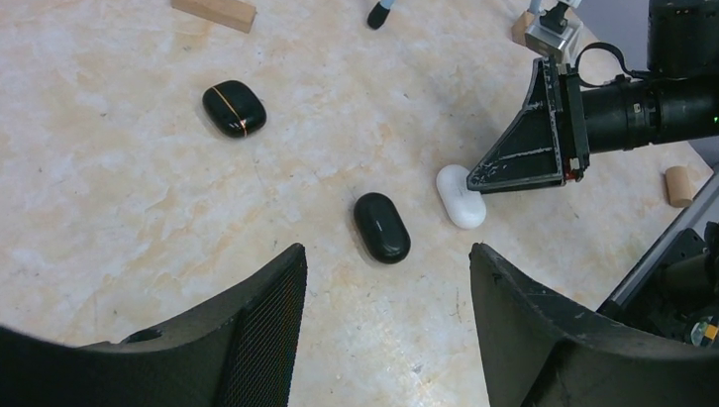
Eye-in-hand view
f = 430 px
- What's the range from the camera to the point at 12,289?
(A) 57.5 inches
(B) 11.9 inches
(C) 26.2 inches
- B
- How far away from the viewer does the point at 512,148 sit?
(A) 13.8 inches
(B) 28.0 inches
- A
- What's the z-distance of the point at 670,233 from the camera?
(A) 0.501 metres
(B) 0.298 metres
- A
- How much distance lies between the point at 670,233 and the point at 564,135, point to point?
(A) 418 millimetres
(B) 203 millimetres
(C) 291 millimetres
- C
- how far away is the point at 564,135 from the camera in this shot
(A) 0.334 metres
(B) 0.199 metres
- A
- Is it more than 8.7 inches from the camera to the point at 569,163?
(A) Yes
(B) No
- A
